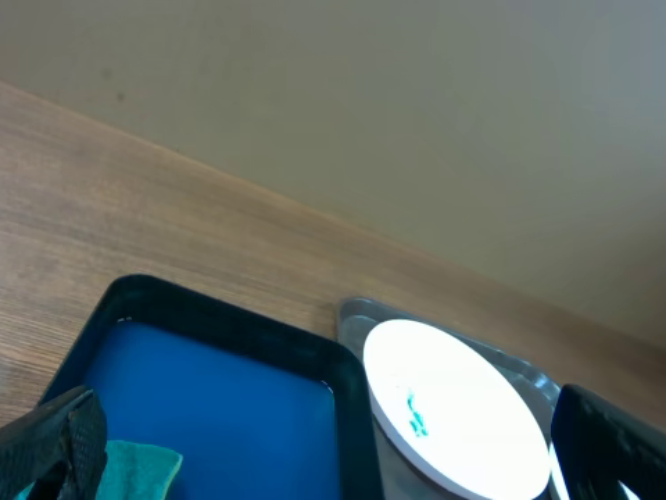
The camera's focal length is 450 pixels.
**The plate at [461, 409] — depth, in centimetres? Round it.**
It's roughly 41 centimeters from the lens.

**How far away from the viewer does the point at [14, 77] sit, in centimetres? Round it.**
It's about 51 centimeters away.

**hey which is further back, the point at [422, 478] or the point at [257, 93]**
Probably the point at [257, 93].

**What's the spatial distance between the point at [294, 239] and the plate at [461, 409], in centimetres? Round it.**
Roughly 26 centimeters.

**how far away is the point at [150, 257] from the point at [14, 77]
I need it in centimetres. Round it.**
That's roughly 32 centimeters.

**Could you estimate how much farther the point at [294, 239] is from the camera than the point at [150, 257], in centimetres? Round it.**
That's about 15 centimeters.

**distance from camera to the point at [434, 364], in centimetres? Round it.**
The depth is 44 centimeters.

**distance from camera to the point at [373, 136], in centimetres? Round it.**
Approximately 60 centimeters.

